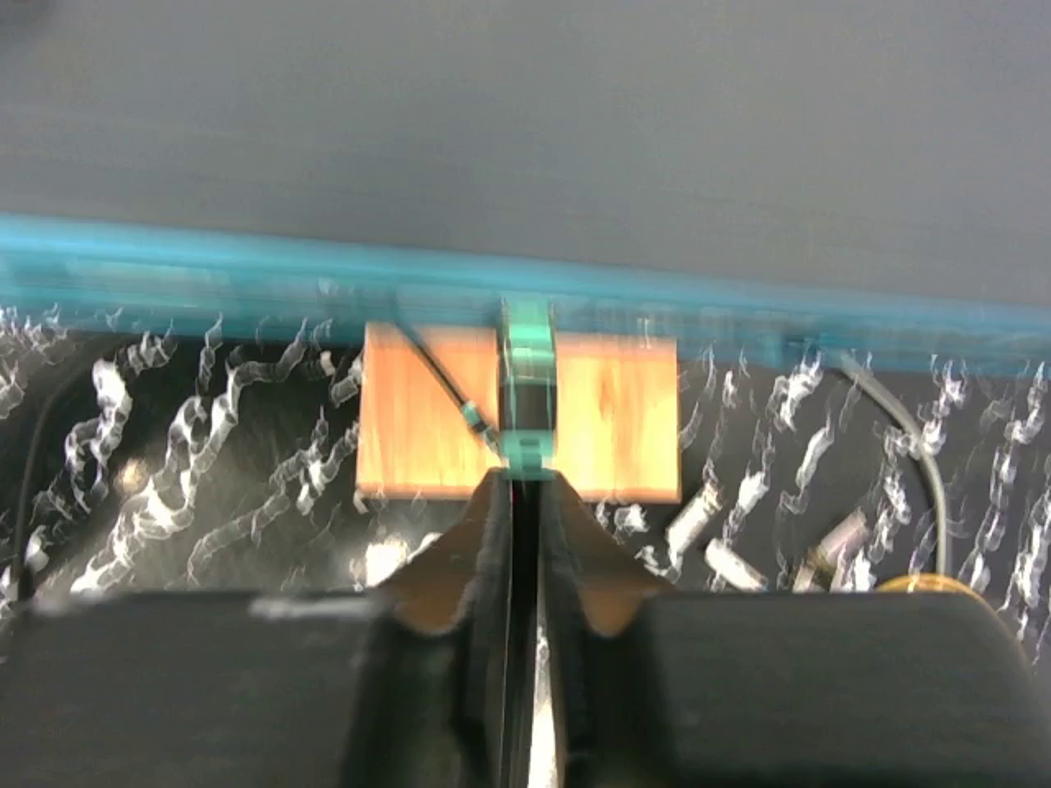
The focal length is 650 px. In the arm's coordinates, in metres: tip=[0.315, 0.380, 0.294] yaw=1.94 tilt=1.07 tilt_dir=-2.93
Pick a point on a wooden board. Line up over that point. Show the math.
Wooden board: at (618, 381)
Spot straight below the gripper: (524, 484)
Gap right in the image ≈ 0.141 m
Gap up in the image ≈ 0.088 m
Image right, in the arm's axes = (cos(yaw), sin(yaw)) = (cos(1.94), sin(1.94)) = (-0.361, 0.933)
Image up, in the arm's axes = (-sin(yaw), cos(yaw)) = (-0.933, -0.361)
Move = gap right × image right + gap up × image up = 0.141 × (-0.361, 0.933) + 0.088 × (-0.933, -0.361) = (-0.133, 0.100) m
Target = tip + move = (0.315, 0.380) + (-0.133, 0.100) = (0.182, 0.480) m
Length of the move = √((-0.133)² + 0.100²) = 0.166 m
Lined up before moving (within 0.02 m)? 0.166 ≥ 0.02, so no
